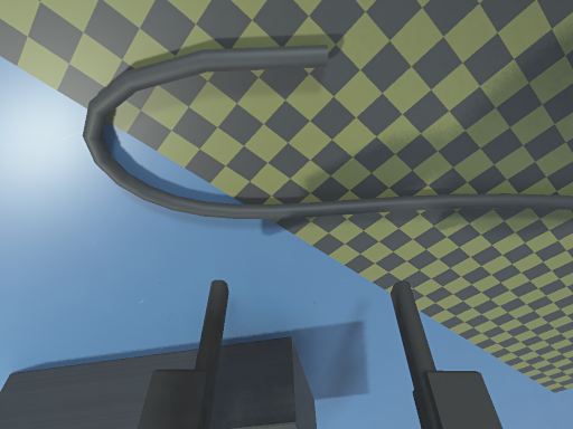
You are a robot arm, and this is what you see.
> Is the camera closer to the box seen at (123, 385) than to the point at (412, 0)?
No
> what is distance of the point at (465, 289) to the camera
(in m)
Approximately 0.182 m
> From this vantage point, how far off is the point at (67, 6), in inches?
Approximately 3.5 in
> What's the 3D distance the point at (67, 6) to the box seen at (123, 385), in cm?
Approximately 20.0 cm
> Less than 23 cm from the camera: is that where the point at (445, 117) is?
Yes
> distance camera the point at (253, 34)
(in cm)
Approximately 9.4 cm
